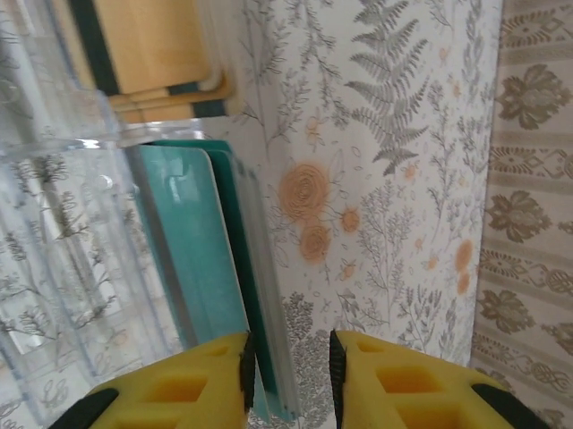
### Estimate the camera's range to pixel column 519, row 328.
467mm

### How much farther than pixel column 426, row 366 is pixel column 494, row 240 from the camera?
393mm

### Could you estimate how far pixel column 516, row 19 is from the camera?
373mm

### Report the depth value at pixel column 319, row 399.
313mm

